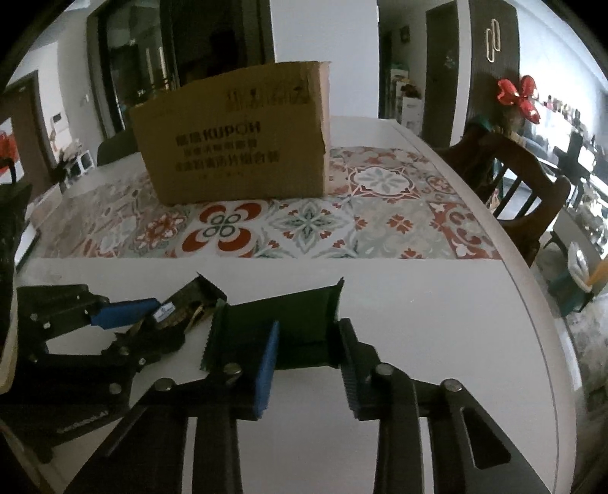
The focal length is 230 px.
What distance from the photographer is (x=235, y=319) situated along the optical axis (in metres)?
0.137

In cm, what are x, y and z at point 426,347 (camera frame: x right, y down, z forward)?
(7.6, 5.5, 12.9)

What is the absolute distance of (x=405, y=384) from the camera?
0.214 ft

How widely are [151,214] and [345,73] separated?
1318 millimetres

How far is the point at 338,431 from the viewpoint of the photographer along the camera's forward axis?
0.100 m

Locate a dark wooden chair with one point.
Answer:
(520, 163)

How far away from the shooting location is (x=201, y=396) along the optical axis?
0.062m

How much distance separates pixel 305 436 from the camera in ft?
0.326

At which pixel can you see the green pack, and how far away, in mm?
[299, 316], 119 mm

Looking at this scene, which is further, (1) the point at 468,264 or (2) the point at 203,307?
(1) the point at 468,264

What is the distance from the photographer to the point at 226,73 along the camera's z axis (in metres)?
0.155

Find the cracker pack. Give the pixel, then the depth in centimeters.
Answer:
(189,300), 15.2 centimeters

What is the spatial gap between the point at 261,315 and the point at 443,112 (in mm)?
3118

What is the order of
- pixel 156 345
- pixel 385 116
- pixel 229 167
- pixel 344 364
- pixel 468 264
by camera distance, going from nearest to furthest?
pixel 344 364 < pixel 156 345 < pixel 468 264 < pixel 229 167 < pixel 385 116

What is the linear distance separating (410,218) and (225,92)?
0.223 meters

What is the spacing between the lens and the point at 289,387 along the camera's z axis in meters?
0.120

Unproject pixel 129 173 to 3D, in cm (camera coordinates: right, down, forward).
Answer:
(-47.2, -23.5, 45.6)

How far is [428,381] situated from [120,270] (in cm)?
29.7

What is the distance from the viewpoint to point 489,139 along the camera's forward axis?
0.373 meters

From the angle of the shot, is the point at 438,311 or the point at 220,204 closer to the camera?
the point at 438,311
